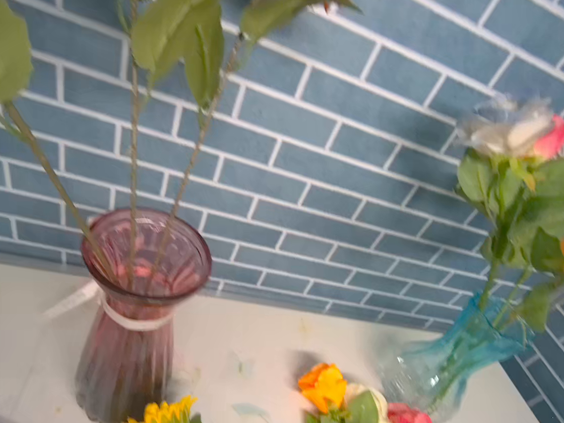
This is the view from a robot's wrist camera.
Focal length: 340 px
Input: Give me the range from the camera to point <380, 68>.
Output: approximately 42.2 centimetres
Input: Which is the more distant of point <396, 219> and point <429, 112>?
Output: point <396, 219>
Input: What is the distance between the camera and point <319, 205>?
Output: approximately 50.0 centimetres
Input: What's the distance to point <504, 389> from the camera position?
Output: approximately 65.6 centimetres
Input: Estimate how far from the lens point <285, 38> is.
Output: approximately 38.4 centimetres
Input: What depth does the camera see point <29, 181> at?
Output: approximately 40.4 centimetres
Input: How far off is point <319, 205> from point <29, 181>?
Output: approximately 38.1 centimetres
